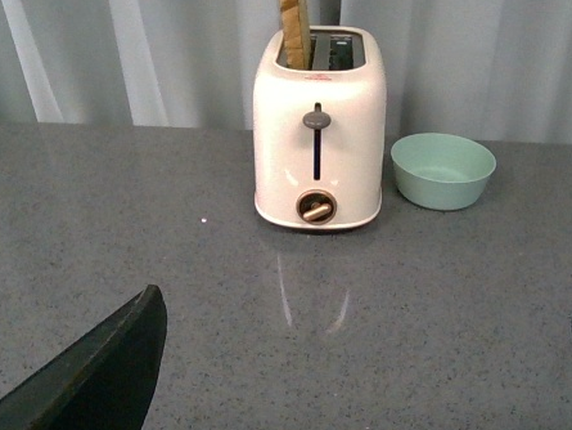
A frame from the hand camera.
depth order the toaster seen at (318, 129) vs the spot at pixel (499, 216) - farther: The spot at pixel (499, 216).
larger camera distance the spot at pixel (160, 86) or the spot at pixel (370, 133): The spot at pixel (160, 86).
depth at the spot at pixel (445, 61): 0.669 m.
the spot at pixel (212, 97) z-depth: 0.763 m.
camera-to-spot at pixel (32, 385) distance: 0.075 m.
